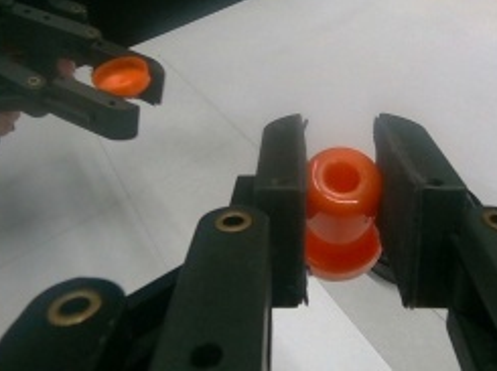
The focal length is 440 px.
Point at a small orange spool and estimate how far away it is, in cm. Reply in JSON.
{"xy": [345, 183], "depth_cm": 9.6}
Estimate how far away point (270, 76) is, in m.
0.399
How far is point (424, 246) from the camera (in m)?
0.075
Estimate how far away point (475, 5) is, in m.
0.435
